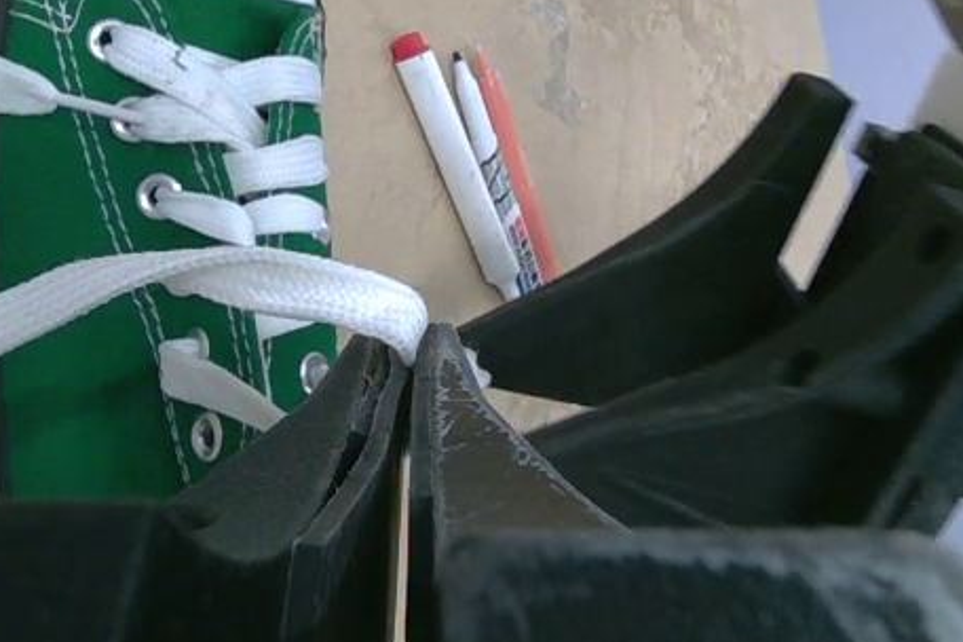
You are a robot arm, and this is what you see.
Q1. To approach the metal eyelet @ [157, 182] from its side facing toward the gripper, should you come in from the right or left, in the camera's view?
A1. Right

Q2. In the camera view, which side of the metal eyelet, right or left, faces toward the gripper?
A2. Right

Q3. Is the shoe most distant from the left or right edge of the photo?
A3. Right

Q4. Does dragging the shoe rightward take it away from the middle of the image?
A4. No

Q5. In a top-to-bottom list of what's in the photo, would the shoe be placed ahead of the metal eyelet?
A5. Yes

